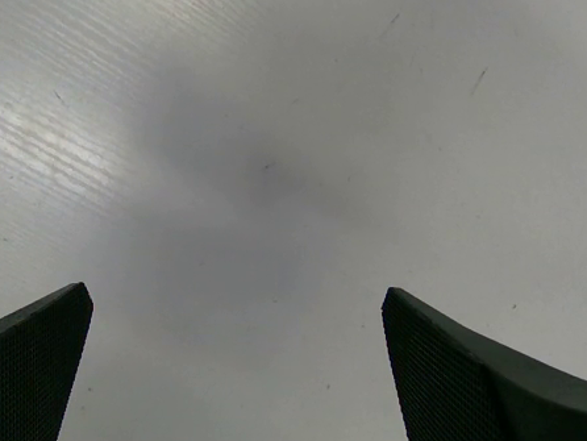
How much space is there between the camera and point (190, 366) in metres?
0.33

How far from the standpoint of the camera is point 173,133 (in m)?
0.28

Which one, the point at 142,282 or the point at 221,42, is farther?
the point at 142,282

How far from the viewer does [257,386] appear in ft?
1.14

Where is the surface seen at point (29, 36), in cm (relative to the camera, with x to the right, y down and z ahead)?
(-13.3, -9.3, 25.0)

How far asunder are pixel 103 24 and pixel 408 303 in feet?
0.70

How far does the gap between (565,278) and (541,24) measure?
172 millimetres

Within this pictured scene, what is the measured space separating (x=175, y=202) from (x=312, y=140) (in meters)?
0.09

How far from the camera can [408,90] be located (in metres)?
0.30

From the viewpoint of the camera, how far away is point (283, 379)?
35.0 cm

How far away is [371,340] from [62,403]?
0.842 ft

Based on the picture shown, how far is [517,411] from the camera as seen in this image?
7.5 centimetres

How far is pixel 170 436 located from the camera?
0.35 m

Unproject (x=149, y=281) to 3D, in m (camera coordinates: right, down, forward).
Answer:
(-0.087, 0.037, 0.306)

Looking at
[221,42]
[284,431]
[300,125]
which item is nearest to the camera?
[221,42]

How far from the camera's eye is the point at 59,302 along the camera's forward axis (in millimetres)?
123

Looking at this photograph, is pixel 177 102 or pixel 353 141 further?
pixel 353 141
